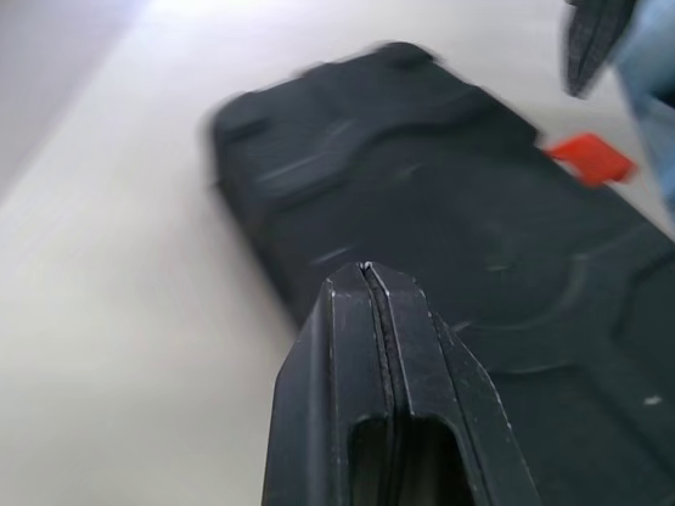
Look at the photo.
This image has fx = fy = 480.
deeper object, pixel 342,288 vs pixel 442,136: Pixel 442,136.
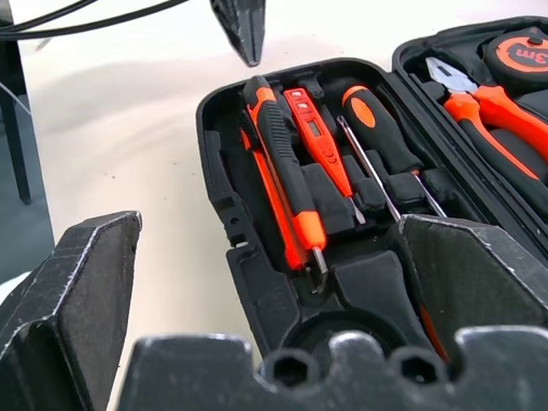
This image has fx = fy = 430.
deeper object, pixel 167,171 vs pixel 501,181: Pixel 167,171.
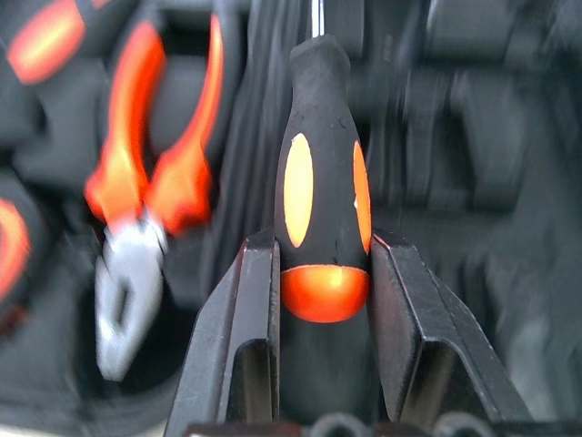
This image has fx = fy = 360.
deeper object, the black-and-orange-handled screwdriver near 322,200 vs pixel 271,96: Pixel 271,96.
